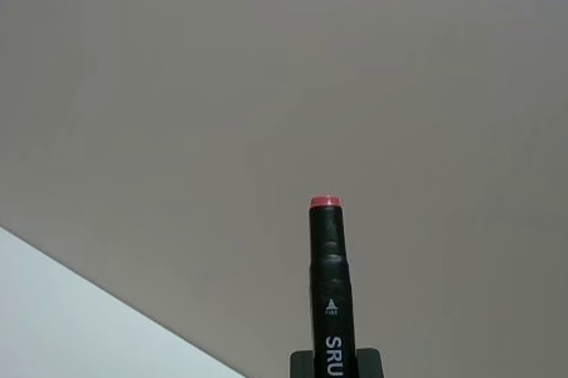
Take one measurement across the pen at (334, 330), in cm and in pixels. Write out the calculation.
Actual size ≈ 1.3 cm
Edge pixels: (313, 332), (353, 329)
Size in pixels = sqrt((353 - 313)^2 + (332 - 329)^2) = 40 px
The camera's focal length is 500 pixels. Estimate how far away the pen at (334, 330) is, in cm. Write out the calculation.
Distance = focal length * actual size / size in pixels = 500 * 1.3 / 40 = 16.2 cm
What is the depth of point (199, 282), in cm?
55.3
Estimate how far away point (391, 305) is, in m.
0.46
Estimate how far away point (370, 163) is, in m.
0.46
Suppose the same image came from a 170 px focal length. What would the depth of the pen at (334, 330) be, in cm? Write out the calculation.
Distance = focal length * actual size / size in pixels = 170 * 1.3 / 40 = 5.5 cm
